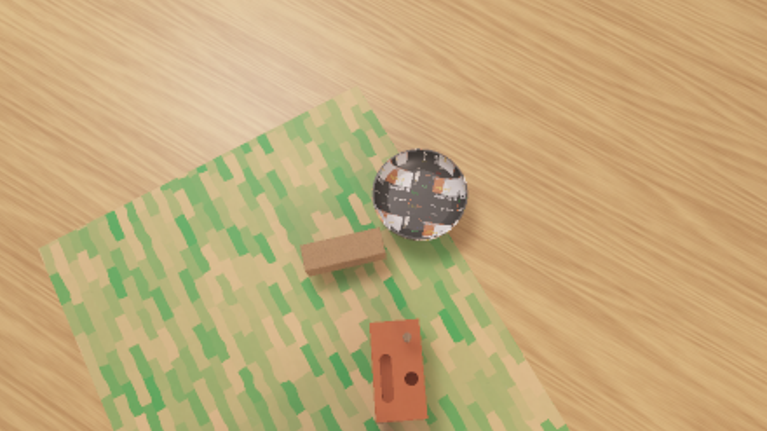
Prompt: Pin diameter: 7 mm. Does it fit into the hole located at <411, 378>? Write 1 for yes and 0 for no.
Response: 1

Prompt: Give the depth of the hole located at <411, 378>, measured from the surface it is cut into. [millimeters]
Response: 13 mm

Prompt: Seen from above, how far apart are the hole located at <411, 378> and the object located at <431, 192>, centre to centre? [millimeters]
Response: 185 mm

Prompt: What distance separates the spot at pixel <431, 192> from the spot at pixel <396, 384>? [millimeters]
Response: 204 mm

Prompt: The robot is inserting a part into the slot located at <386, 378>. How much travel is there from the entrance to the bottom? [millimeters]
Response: 9 mm

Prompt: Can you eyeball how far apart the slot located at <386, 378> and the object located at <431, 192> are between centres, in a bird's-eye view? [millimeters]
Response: 187 mm

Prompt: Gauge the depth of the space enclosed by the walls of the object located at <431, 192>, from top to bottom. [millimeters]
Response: 22 mm

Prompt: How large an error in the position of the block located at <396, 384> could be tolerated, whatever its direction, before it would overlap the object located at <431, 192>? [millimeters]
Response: 81 mm

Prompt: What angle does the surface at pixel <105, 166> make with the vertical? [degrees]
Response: 90°

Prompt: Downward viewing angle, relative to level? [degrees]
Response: 73°

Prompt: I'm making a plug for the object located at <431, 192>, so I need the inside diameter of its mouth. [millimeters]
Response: 95 mm

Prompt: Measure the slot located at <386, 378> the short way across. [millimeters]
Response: 11 mm

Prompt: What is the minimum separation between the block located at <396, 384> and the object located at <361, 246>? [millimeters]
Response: 66 mm

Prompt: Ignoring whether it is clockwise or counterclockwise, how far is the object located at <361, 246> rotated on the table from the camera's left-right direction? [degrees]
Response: 13°

